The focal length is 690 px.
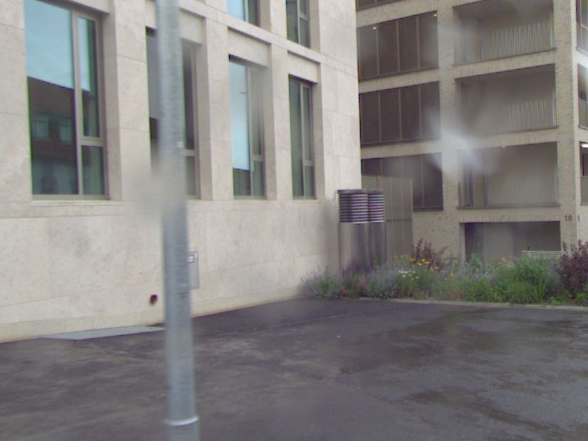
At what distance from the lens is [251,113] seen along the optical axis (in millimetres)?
16861

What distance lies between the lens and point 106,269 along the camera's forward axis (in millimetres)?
12060

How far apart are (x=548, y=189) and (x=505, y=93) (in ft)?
14.9

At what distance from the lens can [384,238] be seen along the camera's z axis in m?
23.6

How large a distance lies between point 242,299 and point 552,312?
667 centimetres

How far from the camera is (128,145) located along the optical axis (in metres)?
12.6

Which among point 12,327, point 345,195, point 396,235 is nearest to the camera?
point 12,327

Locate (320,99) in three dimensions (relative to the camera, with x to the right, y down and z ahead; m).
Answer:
(0.78, -3.32, 19.71)

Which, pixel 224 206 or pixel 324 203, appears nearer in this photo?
pixel 224 206

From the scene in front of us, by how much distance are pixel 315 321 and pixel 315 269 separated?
634cm

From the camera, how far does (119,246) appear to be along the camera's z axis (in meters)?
12.4

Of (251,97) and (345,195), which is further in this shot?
(345,195)

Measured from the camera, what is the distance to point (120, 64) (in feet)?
41.0

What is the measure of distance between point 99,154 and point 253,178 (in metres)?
5.15

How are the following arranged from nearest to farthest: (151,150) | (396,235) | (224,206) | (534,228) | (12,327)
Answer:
(12,327) → (151,150) → (224,206) → (396,235) → (534,228)

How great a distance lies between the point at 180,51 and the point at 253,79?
13126 millimetres

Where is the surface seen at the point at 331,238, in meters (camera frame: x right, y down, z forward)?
(1.09, 0.51, 19.89)

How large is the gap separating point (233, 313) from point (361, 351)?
545 cm

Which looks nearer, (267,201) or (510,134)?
(267,201)

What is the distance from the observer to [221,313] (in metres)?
14.3

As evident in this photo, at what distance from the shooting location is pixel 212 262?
14.8 m

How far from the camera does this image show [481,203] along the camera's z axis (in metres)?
30.1

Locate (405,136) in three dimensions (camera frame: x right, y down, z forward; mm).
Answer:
(4893, -3503, 29938)
